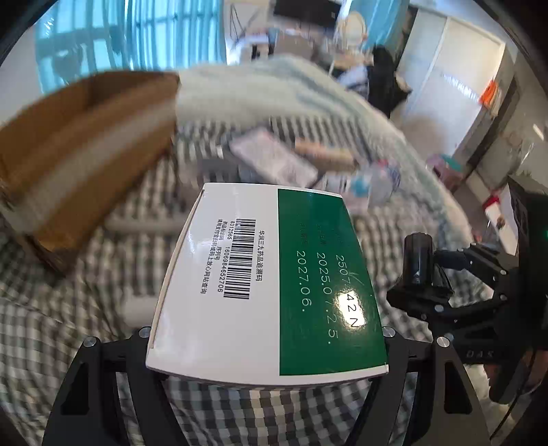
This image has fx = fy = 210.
| the surface at <374, 221> depth value | 27 cm. |
| distance the surface at <347, 183> to the surface at <424, 196> | 22 cm. |
| spatial distance the surface at <159, 266> to the surface at <374, 221> | 28 cm. |
| the surface at <424, 196> depth | 34 cm. |
